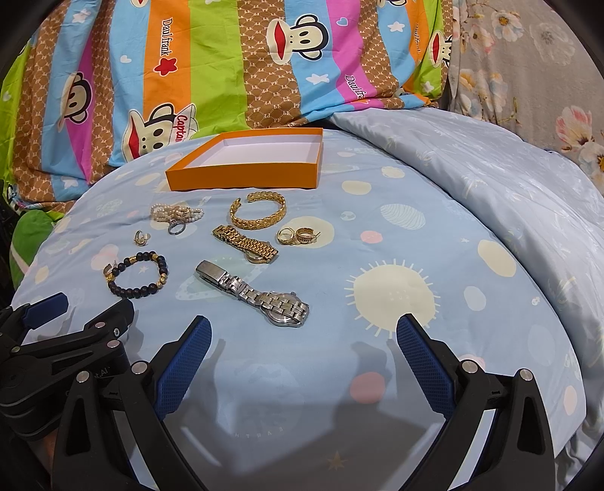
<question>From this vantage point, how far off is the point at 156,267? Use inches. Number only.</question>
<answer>7.1</answer>
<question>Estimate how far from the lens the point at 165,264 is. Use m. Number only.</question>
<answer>0.177</answer>
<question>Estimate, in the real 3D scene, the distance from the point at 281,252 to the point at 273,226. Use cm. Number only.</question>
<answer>3.7</answer>
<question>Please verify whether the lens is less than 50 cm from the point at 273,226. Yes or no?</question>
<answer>yes</answer>
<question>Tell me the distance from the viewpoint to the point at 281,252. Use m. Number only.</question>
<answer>0.190</answer>
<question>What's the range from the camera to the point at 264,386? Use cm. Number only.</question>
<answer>11.3</answer>
